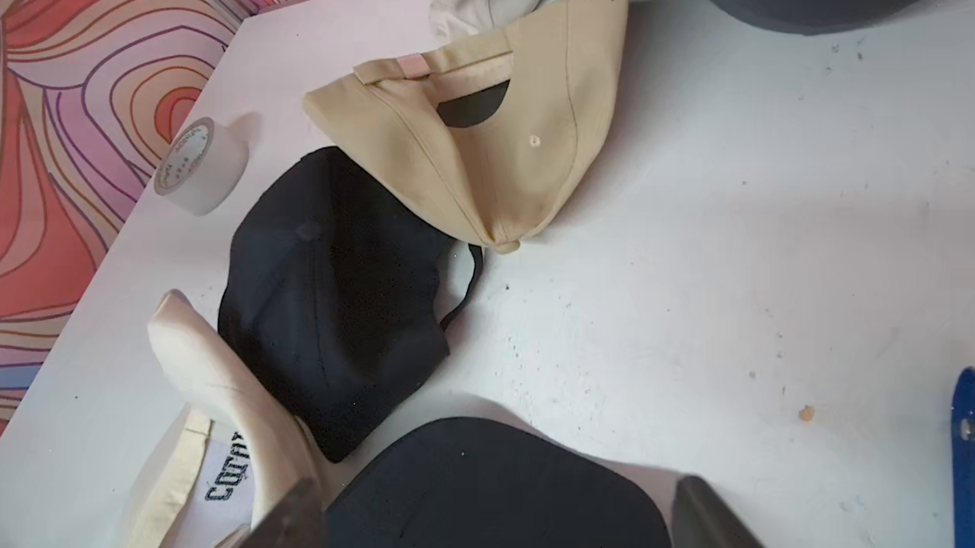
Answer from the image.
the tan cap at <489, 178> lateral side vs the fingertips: left
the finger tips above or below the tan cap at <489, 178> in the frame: below
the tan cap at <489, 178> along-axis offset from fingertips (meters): 0.259
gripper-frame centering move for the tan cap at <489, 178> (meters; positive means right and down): (-0.012, 0.052)
